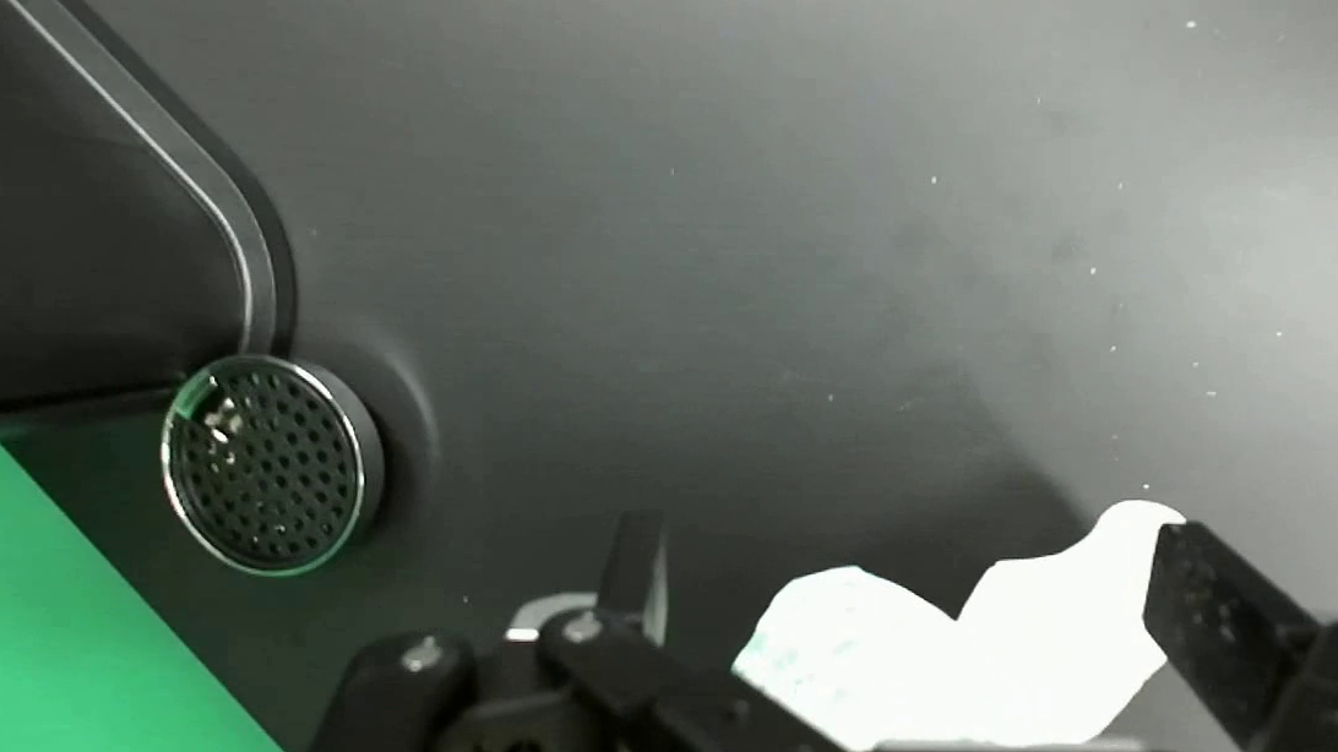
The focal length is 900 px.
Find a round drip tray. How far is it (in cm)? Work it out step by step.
Position in the image: (275, 463)
Edge pixels: (191, 377), (347, 541)
Size in the image = sqrt((347 - 191)**2 + (541 - 377)**2) = 226 px
True size ~ 8.9 cm
Distance = focal length * true size / size in the image = 900 * 8.9 / 226 = 35.4 cm
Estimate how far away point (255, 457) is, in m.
0.360
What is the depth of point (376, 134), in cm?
35.9
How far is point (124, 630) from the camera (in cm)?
41.2
